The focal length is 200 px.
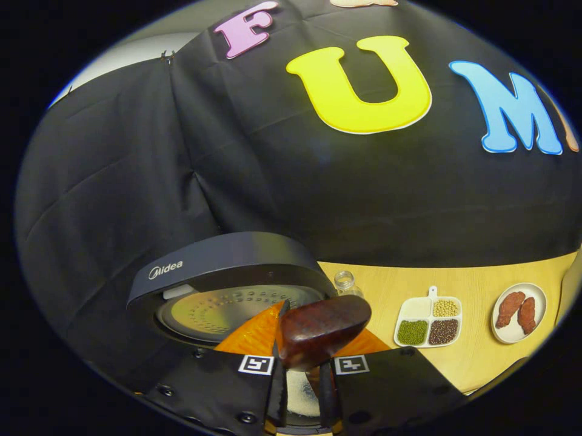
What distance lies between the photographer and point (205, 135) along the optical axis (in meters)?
0.649

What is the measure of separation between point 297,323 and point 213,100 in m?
0.810

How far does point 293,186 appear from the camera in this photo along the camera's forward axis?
0.576 metres

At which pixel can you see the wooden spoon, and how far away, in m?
(322, 330), 0.055 m

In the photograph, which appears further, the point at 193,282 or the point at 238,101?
the point at 238,101

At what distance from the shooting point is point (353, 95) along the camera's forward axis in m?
0.334

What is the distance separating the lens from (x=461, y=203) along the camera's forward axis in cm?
34.7

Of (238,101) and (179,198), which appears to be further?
(179,198)

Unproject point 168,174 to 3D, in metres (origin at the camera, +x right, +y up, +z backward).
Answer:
(-0.564, 0.231, -0.741)

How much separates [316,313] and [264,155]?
1.977 ft

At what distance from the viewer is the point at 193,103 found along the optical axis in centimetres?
58.4

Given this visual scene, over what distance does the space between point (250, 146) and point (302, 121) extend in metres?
0.233

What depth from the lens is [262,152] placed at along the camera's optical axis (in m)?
0.591

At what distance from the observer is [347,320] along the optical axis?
58 millimetres

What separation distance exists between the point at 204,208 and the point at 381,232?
727 millimetres

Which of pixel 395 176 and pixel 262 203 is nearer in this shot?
pixel 395 176

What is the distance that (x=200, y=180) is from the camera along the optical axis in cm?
75.6

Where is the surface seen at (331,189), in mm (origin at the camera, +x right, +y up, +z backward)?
(111, 90, -515)
